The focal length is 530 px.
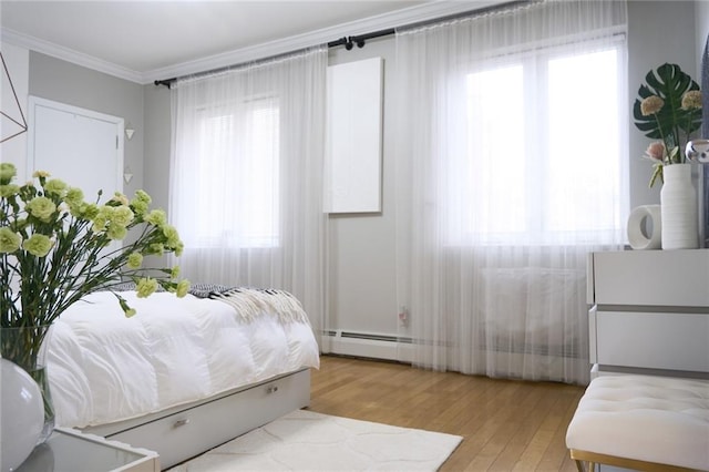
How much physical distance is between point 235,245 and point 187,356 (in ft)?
8.89

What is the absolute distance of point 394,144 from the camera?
13.3ft

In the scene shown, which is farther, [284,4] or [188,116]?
[188,116]

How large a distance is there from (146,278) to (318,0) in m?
3.28

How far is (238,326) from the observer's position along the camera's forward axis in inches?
90.2

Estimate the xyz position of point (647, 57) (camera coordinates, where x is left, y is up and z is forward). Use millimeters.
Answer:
(-1781, 1088, 3229)

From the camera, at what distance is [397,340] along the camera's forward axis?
394cm

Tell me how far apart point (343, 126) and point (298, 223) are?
0.86m

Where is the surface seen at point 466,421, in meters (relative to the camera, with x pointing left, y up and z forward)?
(-0.55, -0.90, 2.58)

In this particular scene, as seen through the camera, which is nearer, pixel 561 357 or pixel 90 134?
pixel 561 357

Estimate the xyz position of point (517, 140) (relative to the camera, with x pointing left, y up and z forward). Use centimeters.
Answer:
(-108, 63, 352)

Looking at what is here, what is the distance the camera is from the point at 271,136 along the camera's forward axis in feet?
15.0

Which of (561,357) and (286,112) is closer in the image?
(561,357)

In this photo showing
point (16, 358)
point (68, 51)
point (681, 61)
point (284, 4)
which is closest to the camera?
point (16, 358)

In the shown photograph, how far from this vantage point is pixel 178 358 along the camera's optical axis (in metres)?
1.98

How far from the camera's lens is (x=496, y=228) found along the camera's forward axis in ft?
11.6

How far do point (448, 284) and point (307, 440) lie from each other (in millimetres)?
1750

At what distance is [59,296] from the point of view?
1.02 m

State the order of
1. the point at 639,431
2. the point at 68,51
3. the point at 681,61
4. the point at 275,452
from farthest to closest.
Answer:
the point at 68,51 → the point at 681,61 → the point at 275,452 → the point at 639,431

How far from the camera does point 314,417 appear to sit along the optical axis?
2568 mm

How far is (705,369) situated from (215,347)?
1.83 meters

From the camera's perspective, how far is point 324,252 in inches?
168

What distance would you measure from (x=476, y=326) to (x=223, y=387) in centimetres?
195
